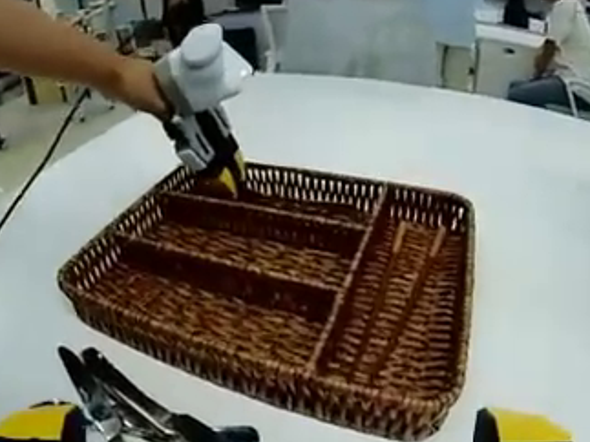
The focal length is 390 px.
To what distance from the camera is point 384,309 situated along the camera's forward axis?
324 mm

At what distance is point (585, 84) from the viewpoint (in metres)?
1.465

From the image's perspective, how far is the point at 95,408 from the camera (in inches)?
9.82

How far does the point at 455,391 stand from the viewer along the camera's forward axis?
0.208m

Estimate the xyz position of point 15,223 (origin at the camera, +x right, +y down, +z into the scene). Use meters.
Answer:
(-0.443, -0.001, 0.498)

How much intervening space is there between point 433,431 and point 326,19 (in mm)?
1062

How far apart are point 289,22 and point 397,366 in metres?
1.048

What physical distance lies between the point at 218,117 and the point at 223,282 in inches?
7.54

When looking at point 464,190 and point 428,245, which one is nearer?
point 428,245

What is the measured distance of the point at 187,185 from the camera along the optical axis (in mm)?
488

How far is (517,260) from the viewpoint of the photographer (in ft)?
1.234

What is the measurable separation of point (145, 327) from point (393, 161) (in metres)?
0.432

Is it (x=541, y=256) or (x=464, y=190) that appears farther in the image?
(x=464, y=190)

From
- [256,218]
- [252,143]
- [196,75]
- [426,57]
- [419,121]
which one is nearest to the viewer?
[196,75]

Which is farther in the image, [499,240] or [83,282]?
[499,240]

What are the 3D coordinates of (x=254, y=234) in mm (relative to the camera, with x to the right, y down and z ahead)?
(-43, 15, 414)

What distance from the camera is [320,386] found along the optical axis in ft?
0.745

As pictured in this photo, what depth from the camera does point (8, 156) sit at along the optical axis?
3.124 m

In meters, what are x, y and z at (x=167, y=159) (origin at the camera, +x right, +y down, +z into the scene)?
(-0.216, -0.106, 0.626)

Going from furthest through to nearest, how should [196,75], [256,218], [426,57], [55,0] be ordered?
[55,0], [426,57], [256,218], [196,75]

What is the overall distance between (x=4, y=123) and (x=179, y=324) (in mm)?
5810

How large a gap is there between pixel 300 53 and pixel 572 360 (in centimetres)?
103.2

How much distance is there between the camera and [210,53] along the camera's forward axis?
31.4cm
